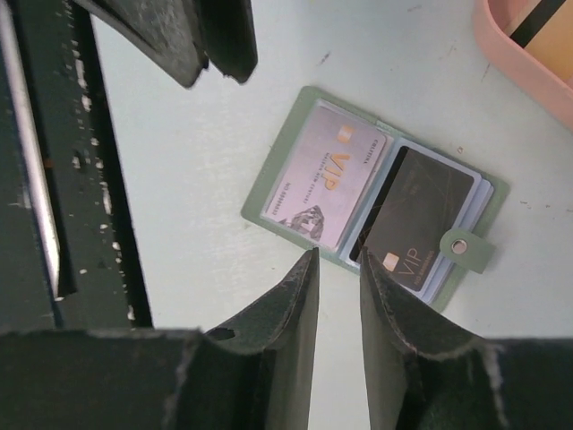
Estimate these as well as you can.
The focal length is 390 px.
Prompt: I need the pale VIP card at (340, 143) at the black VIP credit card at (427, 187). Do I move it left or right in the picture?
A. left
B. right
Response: B.

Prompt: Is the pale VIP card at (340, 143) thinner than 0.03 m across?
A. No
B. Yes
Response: A.

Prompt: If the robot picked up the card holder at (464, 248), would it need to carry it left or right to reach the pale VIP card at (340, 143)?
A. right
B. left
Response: B.

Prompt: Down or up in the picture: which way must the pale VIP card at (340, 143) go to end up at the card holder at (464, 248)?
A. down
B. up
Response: A.

